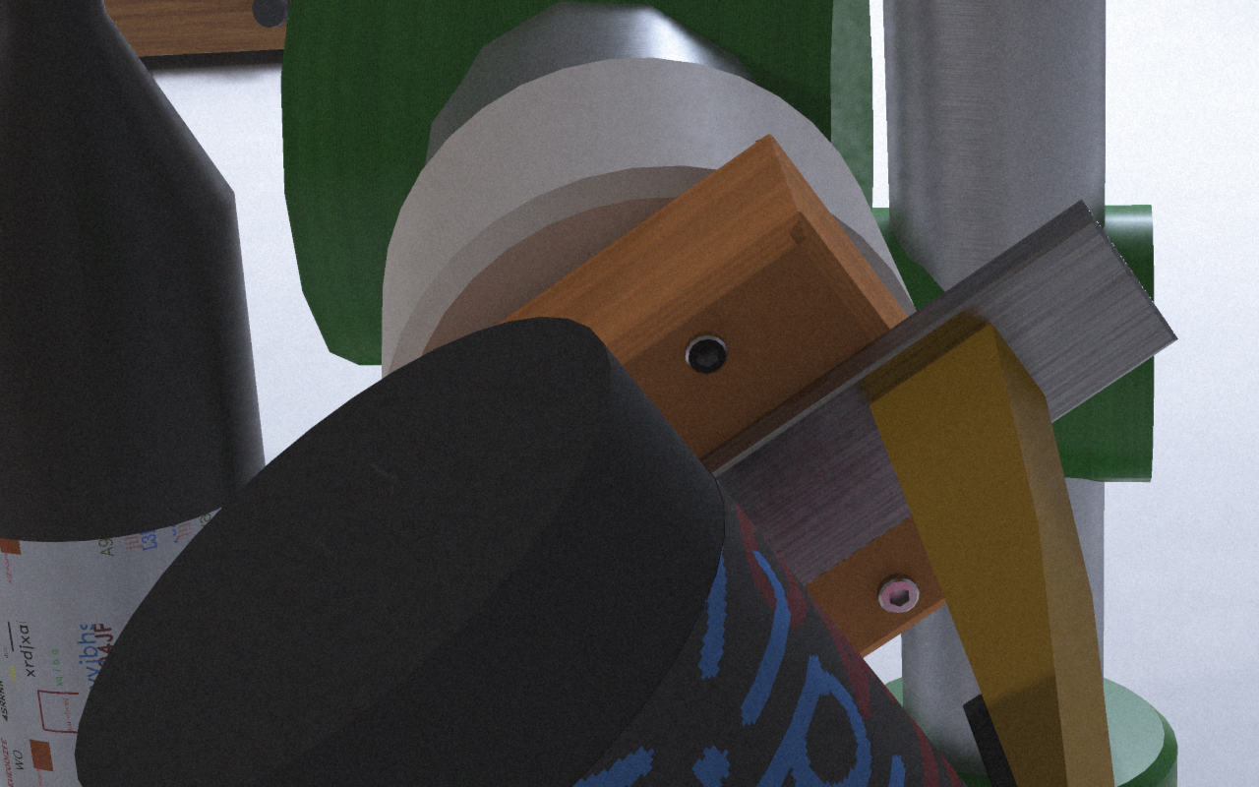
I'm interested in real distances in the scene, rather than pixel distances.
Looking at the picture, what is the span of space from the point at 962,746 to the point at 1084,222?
507 millimetres

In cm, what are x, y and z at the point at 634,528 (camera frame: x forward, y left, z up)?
(18.8, 0.0, -1.0)

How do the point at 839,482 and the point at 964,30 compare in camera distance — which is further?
the point at 964,30

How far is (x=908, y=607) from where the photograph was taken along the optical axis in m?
0.312

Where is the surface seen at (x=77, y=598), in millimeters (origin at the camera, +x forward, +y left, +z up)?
(682, 146, -54)

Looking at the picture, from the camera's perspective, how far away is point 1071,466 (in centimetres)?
73.9

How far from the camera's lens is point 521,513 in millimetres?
186

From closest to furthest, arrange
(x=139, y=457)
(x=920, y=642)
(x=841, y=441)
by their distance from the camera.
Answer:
1. (x=841, y=441)
2. (x=139, y=457)
3. (x=920, y=642)

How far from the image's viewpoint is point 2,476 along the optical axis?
26.53 inches

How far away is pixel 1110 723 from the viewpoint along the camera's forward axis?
0.803 meters

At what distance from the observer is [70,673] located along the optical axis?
2.261 feet

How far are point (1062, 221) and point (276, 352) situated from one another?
1047mm

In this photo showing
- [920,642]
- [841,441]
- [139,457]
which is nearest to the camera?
[841,441]

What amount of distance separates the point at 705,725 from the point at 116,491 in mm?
504

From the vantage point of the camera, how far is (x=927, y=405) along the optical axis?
0.286 metres

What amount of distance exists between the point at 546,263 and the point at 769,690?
13.6 cm

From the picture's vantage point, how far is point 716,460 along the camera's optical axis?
0.299 metres

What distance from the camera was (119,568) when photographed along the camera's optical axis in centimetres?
68.0

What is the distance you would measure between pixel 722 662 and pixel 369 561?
0.092 ft

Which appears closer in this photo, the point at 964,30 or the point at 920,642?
the point at 964,30

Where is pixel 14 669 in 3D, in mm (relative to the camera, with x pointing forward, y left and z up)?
(696, 166, -75)

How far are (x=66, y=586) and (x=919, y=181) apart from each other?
258mm
